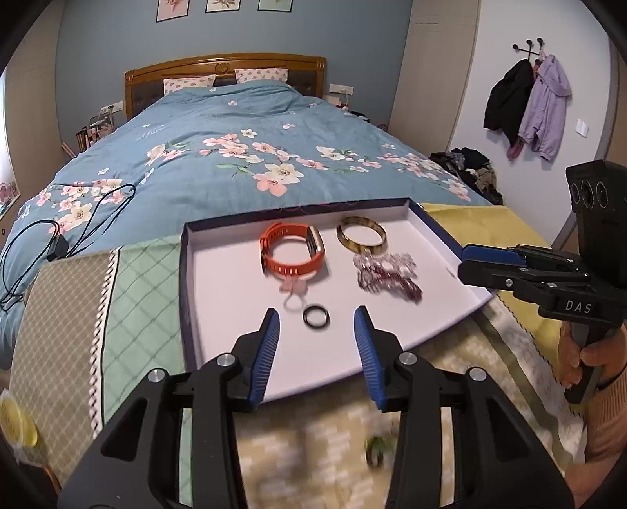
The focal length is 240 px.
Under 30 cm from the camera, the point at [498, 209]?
No

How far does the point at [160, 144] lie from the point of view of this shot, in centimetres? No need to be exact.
63 cm or so.

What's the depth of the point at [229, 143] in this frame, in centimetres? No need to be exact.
Estimated at 62 cm.

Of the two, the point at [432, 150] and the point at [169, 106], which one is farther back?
The point at [432, 150] is the farther one.

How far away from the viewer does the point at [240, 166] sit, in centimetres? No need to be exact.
It's 50 cm away.

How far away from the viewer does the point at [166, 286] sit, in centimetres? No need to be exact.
It's about 20 cm away.

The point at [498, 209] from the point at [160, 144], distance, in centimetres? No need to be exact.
100 cm or so.

